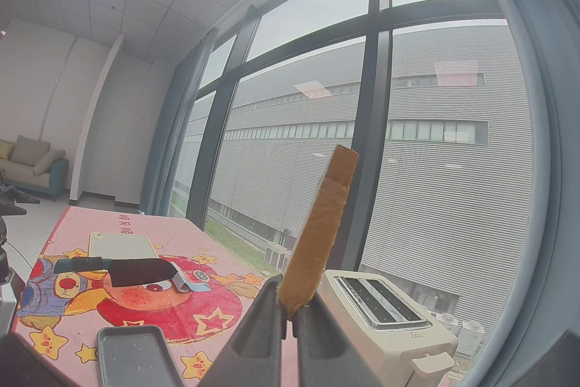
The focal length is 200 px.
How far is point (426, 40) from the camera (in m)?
0.689
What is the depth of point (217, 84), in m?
1.958
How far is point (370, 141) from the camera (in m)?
0.724
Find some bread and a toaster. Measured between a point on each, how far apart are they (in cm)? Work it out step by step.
Bread: at (319, 228), depth: about 7.1 cm
Toaster: at (384, 324), depth: about 18.7 cm
Offset across the image: about 18.1 cm
Depth offset = 18.7 - 7.1 = 11.6 cm
Straight-line distance = sqrt(offset across the image^2 + depth offset^2) = sqrt(18.1^2 + 11.6^2) = 21.5 cm
